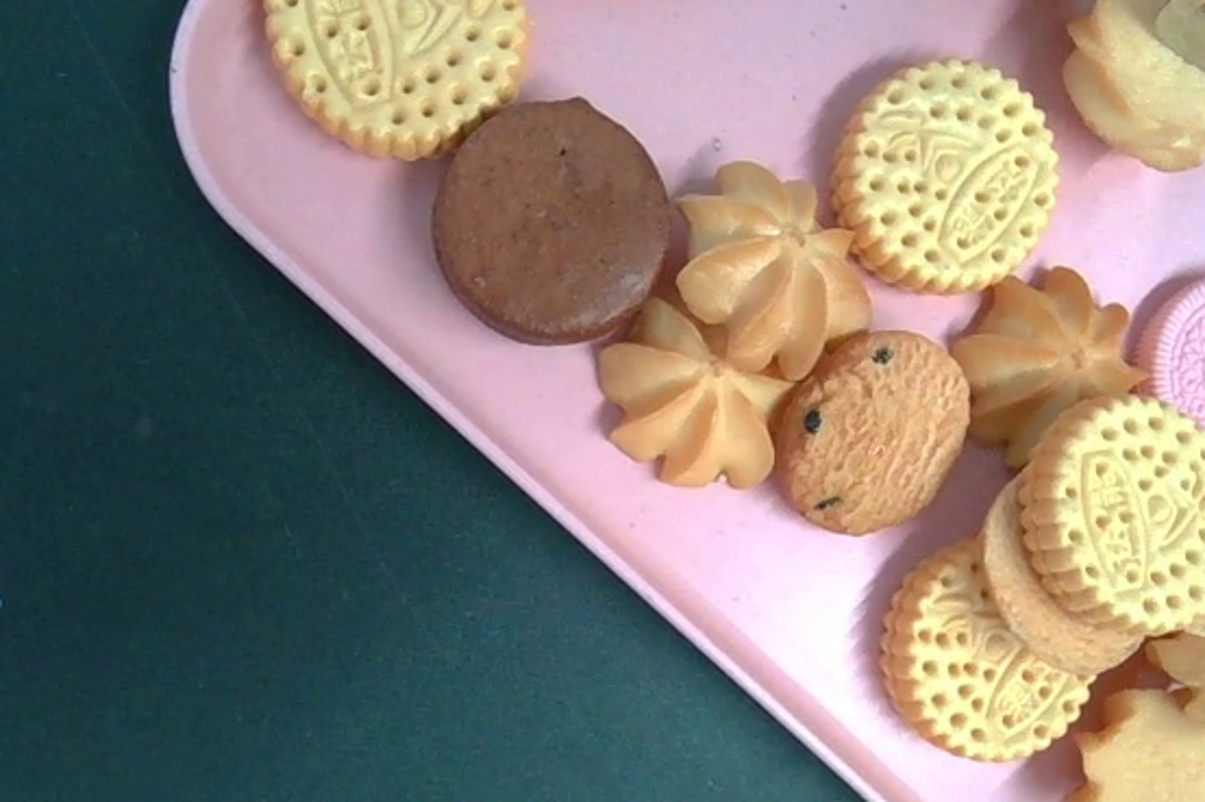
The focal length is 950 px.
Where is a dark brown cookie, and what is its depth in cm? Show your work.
Position in the image: (551, 207)
Edges: (456, 155), (649, 293)
Apparent size = sqrt((649 - 456)**2 + (293 - 155)**2) = 237 px
Actual size ~ 4.3 cm
Distance = focal length * actual size / apparent size = 950 * 4.3 / 237 = 17.2 cm
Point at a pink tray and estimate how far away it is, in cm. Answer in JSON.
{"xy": [729, 77], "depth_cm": 19.3}
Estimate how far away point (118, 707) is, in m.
0.185
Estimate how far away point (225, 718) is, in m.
0.188
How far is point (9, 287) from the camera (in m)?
0.178
